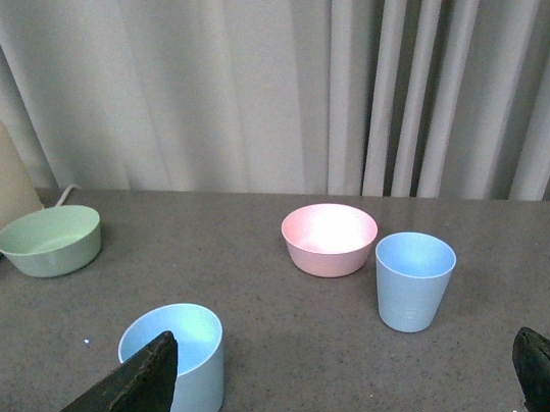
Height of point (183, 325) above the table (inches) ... 2.4
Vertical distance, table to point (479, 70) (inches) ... 8.0
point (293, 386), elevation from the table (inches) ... 0.0
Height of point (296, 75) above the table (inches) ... 7.6
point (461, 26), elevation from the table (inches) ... 10.2
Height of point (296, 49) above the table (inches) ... 9.0
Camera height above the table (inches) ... 11.9
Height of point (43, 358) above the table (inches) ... 0.0
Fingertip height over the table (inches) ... 9.0
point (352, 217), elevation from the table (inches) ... 1.5
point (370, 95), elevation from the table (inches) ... 6.5
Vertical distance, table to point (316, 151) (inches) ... 3.0
